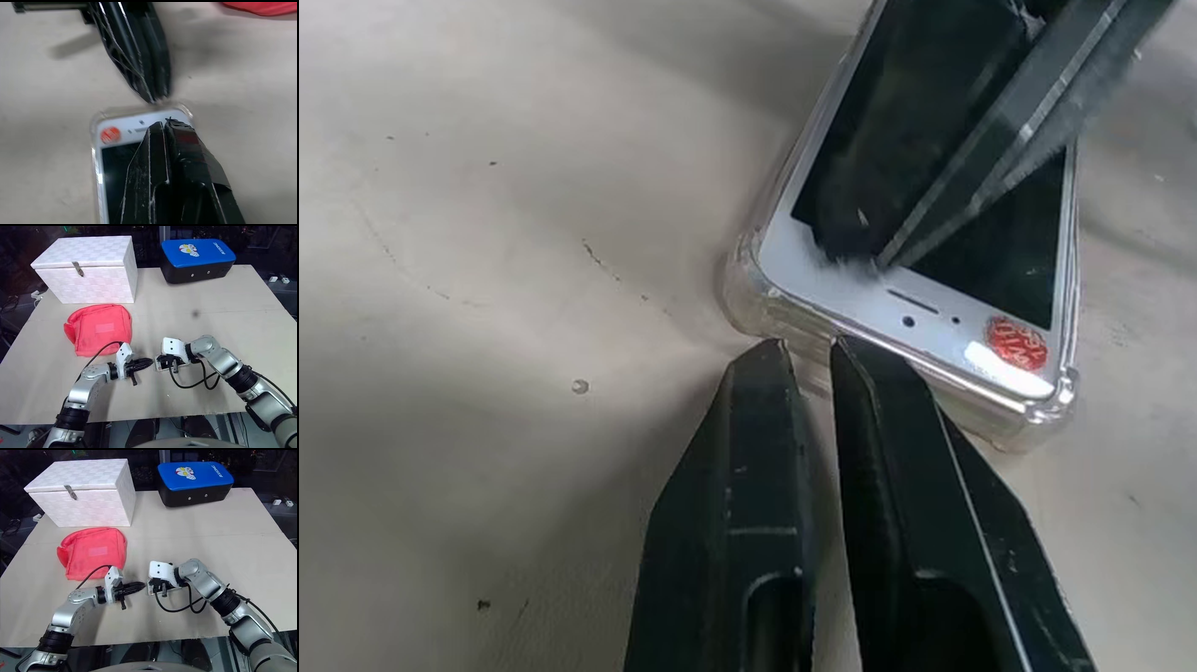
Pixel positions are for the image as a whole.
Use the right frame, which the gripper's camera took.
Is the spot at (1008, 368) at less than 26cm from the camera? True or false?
True.
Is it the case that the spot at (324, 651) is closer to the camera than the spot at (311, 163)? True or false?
True.
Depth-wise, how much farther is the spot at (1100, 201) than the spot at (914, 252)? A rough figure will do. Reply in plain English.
Depth-wise, the spot at (1100, 201) exceeds the spot at (914, 252) by 5cm.
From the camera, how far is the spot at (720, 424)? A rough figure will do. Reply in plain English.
The spot at (720, 424) sits 8cm from the camera.
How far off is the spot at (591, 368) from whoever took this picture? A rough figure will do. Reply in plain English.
Along the camera's viewing axis, the spot at (591, 368) is 10cm out.
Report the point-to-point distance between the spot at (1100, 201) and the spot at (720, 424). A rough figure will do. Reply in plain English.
The estimated distance from the spot at (720, 424) to the spot at (1100, 201) is 13cm.
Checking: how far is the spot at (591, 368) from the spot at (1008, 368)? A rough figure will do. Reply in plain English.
distance from the spot at (591, 368) to the spot at (1008, 368) is roughly 6cm
